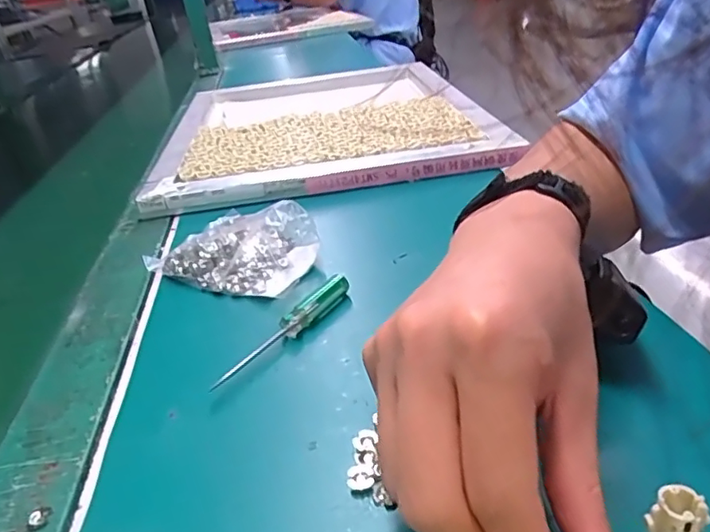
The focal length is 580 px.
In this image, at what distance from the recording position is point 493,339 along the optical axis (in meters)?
0.175

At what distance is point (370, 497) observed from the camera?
0.795 feet

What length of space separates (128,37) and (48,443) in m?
1.864

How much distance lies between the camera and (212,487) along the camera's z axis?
25.9 centimetres

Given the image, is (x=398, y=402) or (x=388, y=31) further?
(x=388, y=31)

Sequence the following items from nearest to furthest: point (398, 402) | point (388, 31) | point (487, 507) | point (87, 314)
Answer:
point (487, 507) → point (398, 402) → point (87, 314) → point (388, 31)

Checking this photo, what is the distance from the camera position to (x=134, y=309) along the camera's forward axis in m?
0.392

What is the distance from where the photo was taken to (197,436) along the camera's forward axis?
0.286 m

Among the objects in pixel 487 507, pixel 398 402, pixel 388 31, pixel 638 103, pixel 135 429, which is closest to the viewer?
pixel 487 507

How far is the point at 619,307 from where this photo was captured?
0.271 meters

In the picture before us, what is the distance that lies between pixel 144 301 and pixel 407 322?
10.28 inches

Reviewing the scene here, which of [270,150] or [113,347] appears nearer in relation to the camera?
[113,347]

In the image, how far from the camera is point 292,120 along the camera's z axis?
0.683 metres

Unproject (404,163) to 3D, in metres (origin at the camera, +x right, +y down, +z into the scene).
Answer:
(0.045, -0.093, 0.530)

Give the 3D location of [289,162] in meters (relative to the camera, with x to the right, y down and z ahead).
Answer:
(-0.064, -0.101, 0.563)

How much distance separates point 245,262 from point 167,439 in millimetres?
160

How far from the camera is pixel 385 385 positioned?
0.202 m

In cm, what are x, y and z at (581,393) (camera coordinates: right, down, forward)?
(8.0, 4.5, 20.5)

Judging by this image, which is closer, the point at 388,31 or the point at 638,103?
the point at 638,103

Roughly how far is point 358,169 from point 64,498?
1.181 feet

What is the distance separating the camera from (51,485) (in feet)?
0.863

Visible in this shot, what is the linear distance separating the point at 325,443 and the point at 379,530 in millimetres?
53

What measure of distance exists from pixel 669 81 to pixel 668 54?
0.015m
